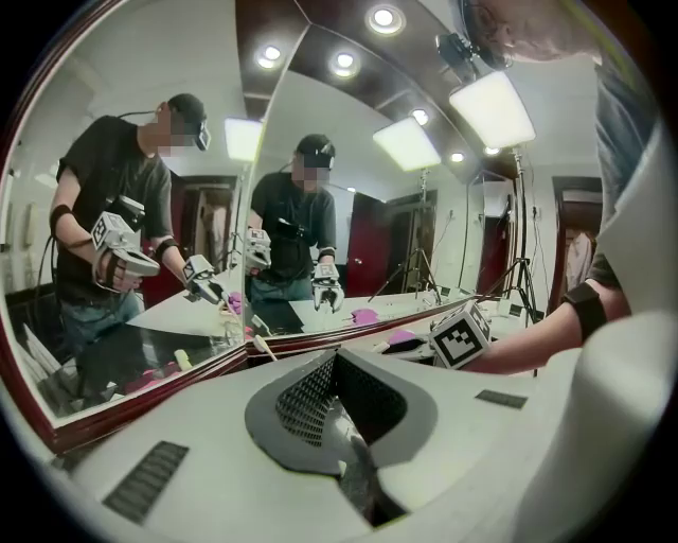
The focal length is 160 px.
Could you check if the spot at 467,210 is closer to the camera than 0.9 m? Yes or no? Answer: No
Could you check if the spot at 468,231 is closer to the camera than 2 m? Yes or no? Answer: Yes
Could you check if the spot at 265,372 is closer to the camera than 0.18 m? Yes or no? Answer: Yes
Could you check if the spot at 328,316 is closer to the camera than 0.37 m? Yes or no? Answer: No
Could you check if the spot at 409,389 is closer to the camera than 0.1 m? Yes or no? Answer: Yes
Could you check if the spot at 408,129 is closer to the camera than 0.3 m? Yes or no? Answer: No
